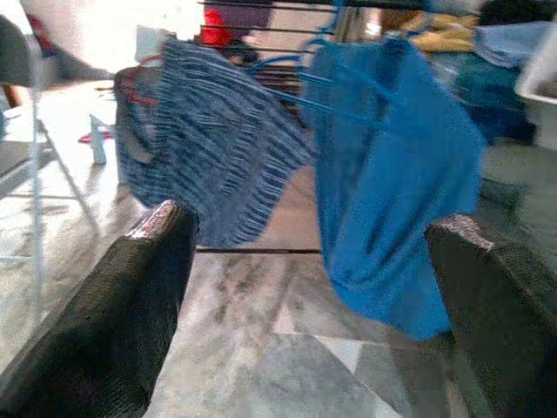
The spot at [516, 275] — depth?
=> about 6.7 cm
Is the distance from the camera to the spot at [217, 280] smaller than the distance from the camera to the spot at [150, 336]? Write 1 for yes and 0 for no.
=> 0
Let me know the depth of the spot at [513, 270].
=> about 6.8 cm
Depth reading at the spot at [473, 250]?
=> about 7.8 cm
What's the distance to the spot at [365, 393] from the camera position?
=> about 81.1 cm
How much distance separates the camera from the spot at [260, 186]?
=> about 52.4 cm
